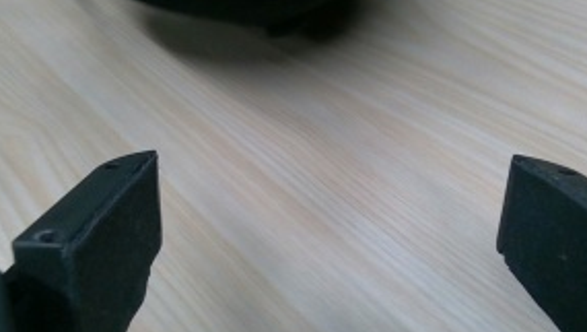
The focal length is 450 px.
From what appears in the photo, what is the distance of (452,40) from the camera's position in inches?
8.14

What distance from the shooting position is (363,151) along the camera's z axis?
0.564 ft

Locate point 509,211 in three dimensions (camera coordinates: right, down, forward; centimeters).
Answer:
(4.6, 0.9, 9.6)

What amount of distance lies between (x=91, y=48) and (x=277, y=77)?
0.10 metres

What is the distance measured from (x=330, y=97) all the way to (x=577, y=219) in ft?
0.40

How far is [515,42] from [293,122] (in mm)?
112

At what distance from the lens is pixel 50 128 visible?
189 mm

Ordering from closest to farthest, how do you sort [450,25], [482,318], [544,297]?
[544,297]
[482,318]
[450,25]

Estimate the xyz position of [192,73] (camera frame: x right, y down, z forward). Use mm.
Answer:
(-47, -43, 204)

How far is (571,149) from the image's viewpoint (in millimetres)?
168

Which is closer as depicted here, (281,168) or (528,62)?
(281,168)

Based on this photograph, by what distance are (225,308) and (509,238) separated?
0.277ft

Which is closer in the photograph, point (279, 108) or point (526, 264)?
point (526, 264)

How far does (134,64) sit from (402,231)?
14.5 cm

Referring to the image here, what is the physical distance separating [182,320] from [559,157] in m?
0.14

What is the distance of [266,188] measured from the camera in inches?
6.48

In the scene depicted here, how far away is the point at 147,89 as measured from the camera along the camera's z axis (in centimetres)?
20.0

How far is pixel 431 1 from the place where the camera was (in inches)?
8.90

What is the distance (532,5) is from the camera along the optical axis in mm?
219

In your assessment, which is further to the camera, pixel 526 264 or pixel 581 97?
pixel 581 97

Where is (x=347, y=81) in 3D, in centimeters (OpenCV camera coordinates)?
(2.3, -3.7, 19.5)

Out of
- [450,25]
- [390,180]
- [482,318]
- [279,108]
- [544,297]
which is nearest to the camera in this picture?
[544,297]

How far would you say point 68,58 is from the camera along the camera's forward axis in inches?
8.52
